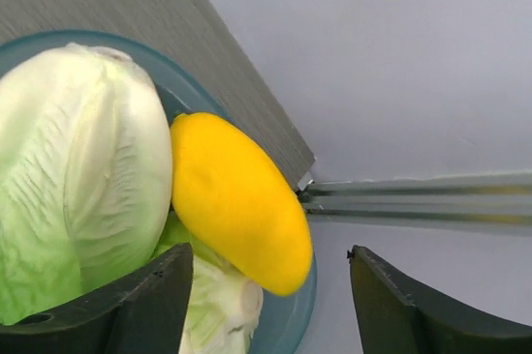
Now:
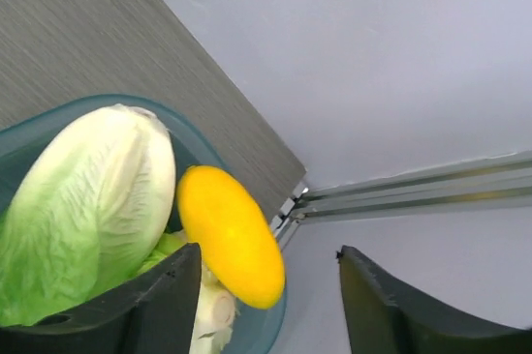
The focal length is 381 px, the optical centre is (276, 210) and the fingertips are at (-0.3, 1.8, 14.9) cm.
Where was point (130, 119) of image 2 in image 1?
[92, 65]
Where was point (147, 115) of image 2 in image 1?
[118, 57]
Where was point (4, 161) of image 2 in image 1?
out of view
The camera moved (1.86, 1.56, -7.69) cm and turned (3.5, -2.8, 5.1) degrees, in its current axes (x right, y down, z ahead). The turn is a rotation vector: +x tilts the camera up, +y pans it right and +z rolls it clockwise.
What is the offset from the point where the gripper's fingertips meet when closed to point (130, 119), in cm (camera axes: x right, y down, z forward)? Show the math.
In image 1: (92, 65)
Lens distortion: small
With the camera's turn undone = (92, 65) rotated by (-3.5, 2.8, -5.1) degrees = (107, 109)
Shift in x = 107 - 130 = -23 px
Pixels from centre = 107 - 276 = -169 px
Depth = (focal length · move right - pixels from centre · move ahead) / shift = (381 · 1.86 - (-169) · (-7.69)) / (-23) = (708.66 - 1299.61) / (-23) = -590.95 / (-23) = 25.7 cm
Right of the camera ≈ -10.0 cm
Down from the camera ≈ -6.2 cm
Offset = (right, down, depth) - fingertips = (-10.0, -6.2, 25.7) - (-0.3, 1.8, 14.9) = (-9.7, -8.0, 10.8) cm
Between the fingers? no
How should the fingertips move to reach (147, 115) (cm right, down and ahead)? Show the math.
In image 1: (118, 57)
Lens distortion: small
With the camera's turn undone = (118, 57) rotated by (-3.5, 2.8, -5.1) degrees = (131, 99)
Shift in x = 131 - 147 = -16 px
Pixels from centre = 131 - 276 = -145 px
Depth = (focal length · move right - pixels from centre · move ahead) / shift = (381 · 1.86 - (-145) · (-7.69)) / (-16) = (708.66 - 1115.05) / (-16) = -406.39 / (-16) = 25.4 cm
Right of the camera = (x - centre x) · depth / focal length = (147 - 276) · 25.4 / 381 = -8.6 cm
Down from the camera = (y - centre y) · depth / focal length = (115 - 210) · 25.4 / 381 = -6.3 cm
Offset = (right, down, depth) - fingertips = (-8.6, -6.3, 25.4) - (-0.3, 1.8, 14.9) = (-8.3, -8.1, 10.5) cm
Between the fingers? no
